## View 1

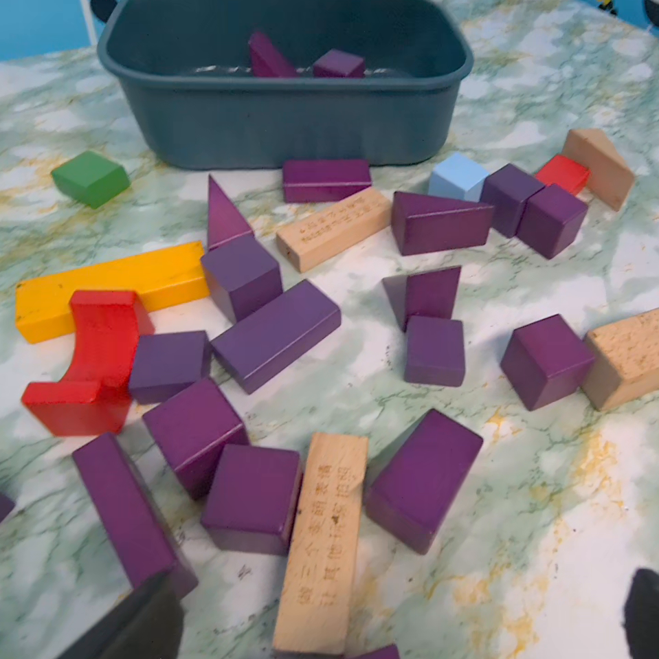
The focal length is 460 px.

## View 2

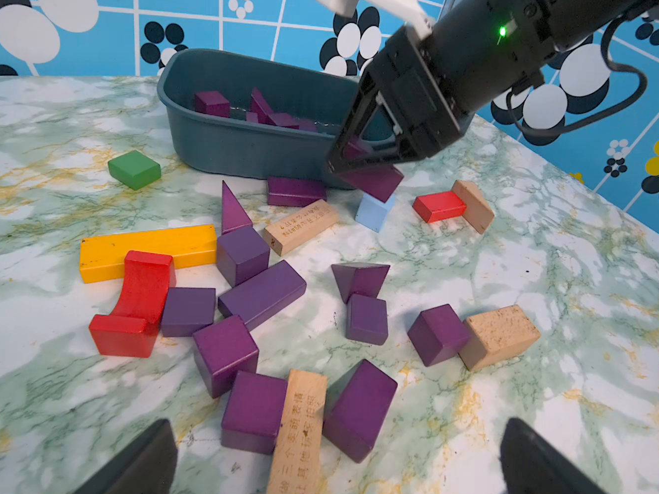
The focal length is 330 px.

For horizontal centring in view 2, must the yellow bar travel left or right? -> Right
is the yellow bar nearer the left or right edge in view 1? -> Left
